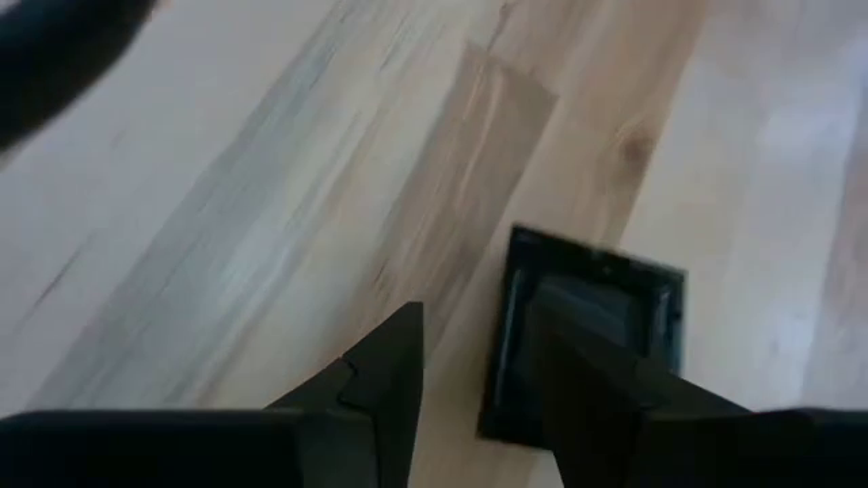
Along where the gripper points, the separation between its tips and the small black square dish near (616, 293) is 1.3 inches.
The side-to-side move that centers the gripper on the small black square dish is 1.9 inches to the right.
